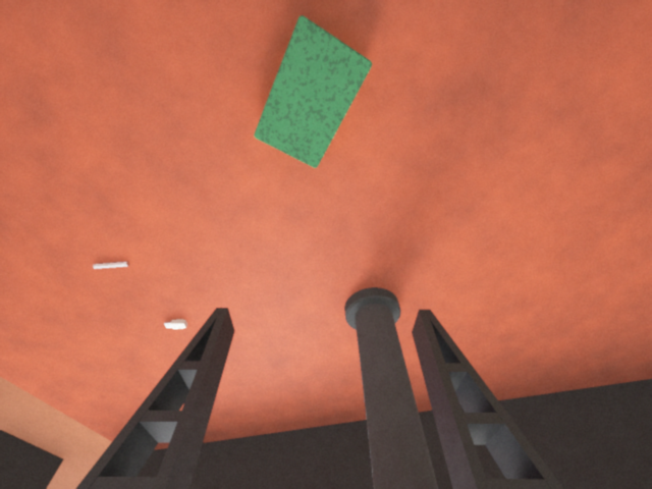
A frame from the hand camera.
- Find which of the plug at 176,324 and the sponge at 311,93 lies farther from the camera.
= plug
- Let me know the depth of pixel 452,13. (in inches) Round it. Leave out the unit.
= 10
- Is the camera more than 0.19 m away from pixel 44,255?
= yes
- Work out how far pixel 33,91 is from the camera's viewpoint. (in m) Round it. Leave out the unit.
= 0.29
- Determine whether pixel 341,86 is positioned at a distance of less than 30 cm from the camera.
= yes
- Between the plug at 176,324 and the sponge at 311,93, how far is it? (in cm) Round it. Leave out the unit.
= 42
